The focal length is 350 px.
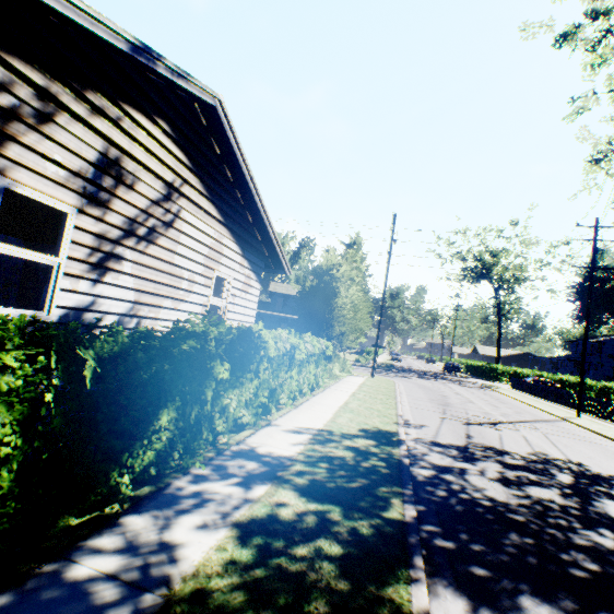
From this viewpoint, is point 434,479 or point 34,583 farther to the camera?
point 434,479

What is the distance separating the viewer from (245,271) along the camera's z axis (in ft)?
34.6

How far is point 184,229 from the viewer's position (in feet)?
24.3

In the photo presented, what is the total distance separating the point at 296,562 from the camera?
3.51 metres

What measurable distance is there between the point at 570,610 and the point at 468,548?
3.59 ft

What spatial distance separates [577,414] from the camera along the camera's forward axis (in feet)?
65.3

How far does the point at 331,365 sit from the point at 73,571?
646 inches

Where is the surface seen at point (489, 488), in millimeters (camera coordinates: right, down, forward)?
(3521, 3497, 6679)

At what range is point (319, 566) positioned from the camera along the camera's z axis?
349 centimetres

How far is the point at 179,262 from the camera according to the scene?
24.4 ft

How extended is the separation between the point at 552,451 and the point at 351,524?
31.2ft

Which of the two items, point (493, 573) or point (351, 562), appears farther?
point (493, 573)

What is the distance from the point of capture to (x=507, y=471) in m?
7.94

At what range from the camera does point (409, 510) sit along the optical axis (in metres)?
5.00

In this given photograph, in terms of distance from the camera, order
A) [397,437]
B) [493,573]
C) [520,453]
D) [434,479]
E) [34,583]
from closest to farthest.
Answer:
[34,583], [493,573], [434,479], [397,437], [520,453]

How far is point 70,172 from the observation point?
15.9 ft

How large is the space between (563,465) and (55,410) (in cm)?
1132

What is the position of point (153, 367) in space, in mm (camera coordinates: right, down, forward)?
(-1871, 739, 4299)

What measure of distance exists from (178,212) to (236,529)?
5.77 metres

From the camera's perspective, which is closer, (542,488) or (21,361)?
(21,361)

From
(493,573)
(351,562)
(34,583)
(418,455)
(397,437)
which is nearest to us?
(34,583)

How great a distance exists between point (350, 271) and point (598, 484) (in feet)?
38.6

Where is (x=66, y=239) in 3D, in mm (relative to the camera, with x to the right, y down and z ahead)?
(-3338, -933, 4899)
